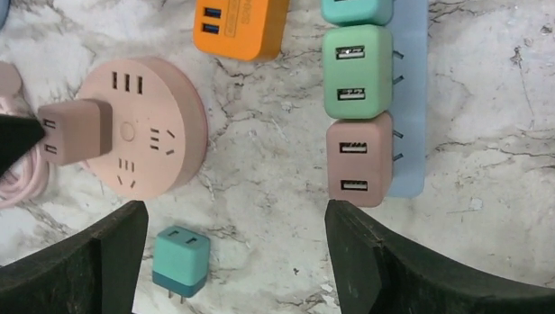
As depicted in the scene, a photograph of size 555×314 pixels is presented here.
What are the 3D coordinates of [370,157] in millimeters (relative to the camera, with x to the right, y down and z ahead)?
(42, 0, 178)

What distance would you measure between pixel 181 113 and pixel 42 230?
25.7 cm

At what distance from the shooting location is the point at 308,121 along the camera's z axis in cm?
26.3

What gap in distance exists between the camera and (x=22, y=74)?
361 mm

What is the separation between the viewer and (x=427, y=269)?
0.270 ft

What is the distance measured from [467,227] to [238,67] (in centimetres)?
17.9

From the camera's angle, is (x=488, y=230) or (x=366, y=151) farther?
(x=488, y=230)

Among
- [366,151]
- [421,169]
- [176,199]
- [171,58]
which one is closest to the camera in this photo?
[366,151]

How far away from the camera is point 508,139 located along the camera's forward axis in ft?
0.727

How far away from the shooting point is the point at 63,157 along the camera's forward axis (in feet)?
0.844

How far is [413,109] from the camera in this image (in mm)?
210

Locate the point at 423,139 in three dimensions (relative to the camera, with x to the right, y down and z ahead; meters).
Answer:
(0.077, -0.009, 0.213)

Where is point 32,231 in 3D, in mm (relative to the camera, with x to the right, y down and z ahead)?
(-270, 83, 413)

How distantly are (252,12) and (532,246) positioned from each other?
21.0 centimetres

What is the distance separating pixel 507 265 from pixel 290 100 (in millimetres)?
166

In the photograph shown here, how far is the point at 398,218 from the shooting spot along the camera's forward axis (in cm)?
25.5

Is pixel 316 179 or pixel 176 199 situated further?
pixel 176 199

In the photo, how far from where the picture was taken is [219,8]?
0.235 metres

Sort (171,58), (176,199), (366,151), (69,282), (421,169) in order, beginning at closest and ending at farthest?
(69,282) → (366,151) → (421,169) → (171,58) → (176,199)

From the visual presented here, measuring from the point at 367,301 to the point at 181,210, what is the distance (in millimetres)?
244

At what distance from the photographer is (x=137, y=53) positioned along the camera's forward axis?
30.4cm

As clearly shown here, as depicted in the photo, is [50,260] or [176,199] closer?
[50,260]

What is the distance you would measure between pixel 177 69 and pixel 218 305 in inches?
7.85
